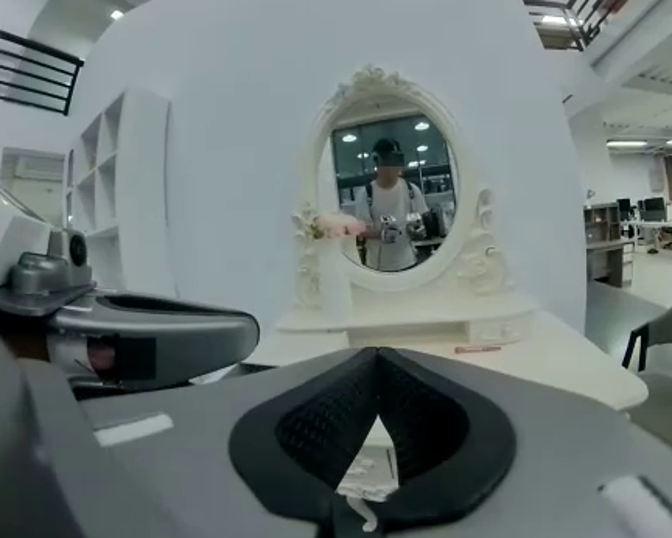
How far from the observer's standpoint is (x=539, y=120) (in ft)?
1.563

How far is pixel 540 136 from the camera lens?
1.598 feet

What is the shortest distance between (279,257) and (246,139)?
1.574 feet

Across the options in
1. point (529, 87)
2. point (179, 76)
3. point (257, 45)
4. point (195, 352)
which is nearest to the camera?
point (195, 352)

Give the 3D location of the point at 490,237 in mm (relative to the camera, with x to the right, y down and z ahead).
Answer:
(445, -81, 582)

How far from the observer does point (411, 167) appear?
2.224 ft

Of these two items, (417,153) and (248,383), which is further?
(417,153)

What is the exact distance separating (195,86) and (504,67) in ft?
4.425

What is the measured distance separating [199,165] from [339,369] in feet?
3.764

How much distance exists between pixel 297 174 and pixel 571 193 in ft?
3.046

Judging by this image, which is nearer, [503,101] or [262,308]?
[503,101]

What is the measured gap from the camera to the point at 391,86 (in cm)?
56.9

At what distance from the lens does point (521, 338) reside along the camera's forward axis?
0.493 metres

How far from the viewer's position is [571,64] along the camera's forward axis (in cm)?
137.7

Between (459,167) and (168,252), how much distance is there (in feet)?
4.232

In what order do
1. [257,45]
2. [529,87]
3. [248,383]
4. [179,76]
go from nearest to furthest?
[248,383]
[529,87]
[257,45]
[179,76]

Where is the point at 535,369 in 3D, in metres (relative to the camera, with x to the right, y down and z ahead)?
(0.411, 0.235, 0.384)

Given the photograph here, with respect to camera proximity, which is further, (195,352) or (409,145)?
(409,145)

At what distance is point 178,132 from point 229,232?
615 millimetres

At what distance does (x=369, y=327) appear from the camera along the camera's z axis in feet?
2.086

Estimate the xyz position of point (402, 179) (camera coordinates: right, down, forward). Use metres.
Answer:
(0.211, -0.289, 0.702)

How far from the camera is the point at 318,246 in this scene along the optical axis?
2.208 ft

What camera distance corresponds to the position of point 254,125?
0.797 metres
